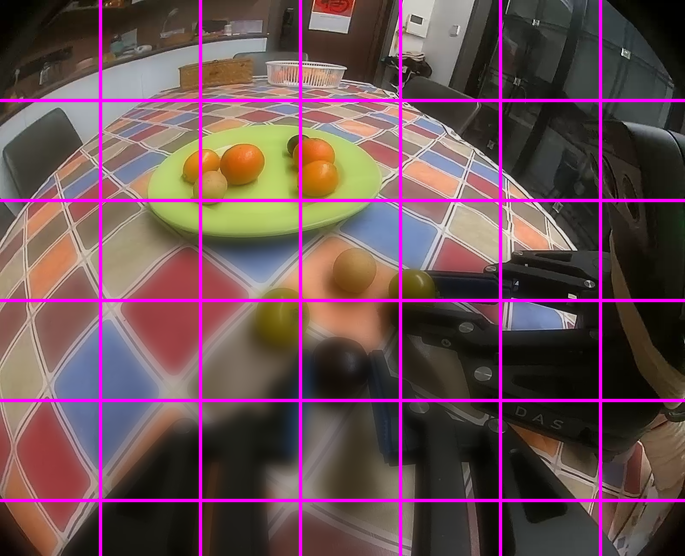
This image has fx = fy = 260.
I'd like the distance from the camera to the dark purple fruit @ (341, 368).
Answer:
About 10.9 centimetres
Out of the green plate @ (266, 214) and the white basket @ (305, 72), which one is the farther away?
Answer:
The white basket
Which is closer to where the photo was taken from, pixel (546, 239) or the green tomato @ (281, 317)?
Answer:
The green tomato @ (281, 317)
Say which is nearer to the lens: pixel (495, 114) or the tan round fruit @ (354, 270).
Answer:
The tan round fruit @ (354, 270)
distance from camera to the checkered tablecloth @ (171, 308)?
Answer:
About 13.3 centimetres
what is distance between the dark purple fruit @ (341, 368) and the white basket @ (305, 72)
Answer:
About 78.1 centimetres
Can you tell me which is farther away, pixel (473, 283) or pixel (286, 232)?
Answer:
Pixel (286, 232)
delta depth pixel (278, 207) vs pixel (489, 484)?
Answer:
About 14.7 centimetres
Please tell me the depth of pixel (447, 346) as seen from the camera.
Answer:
About 11.5 centimetres
